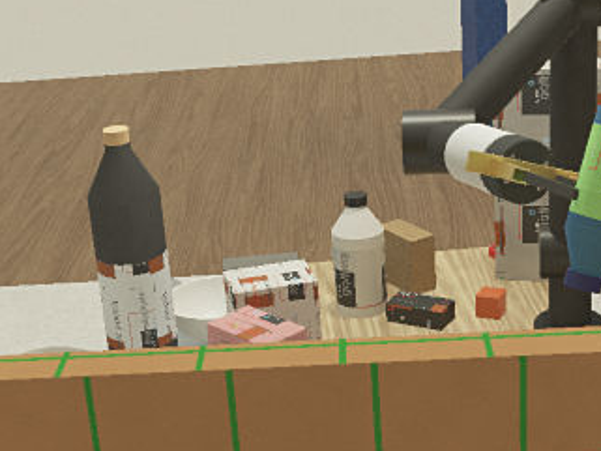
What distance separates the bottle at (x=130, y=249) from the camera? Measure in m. 1.51
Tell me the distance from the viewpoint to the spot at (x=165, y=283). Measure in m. 1.56
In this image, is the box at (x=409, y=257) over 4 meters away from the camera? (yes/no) no
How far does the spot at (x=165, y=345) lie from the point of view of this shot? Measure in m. 1.57
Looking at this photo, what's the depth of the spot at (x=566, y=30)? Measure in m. 1.35
